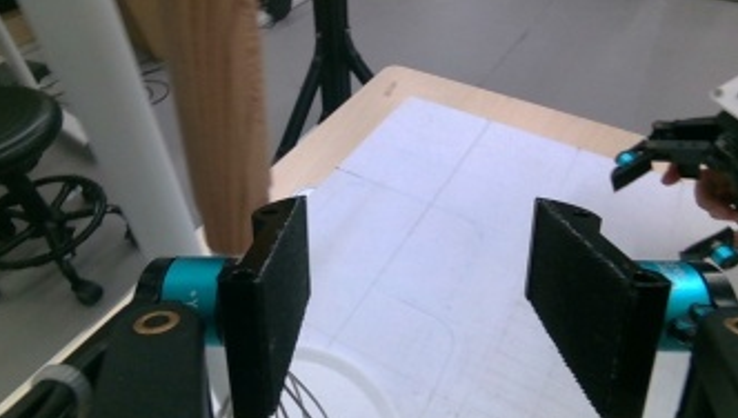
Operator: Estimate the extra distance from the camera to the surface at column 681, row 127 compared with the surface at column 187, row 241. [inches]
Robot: 10.3 in
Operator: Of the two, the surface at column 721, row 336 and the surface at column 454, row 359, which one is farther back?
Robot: the surface at column 454, row 359
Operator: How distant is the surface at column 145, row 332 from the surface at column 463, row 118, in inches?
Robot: 25.8 in
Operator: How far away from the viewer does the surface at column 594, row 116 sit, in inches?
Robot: 72.3 in
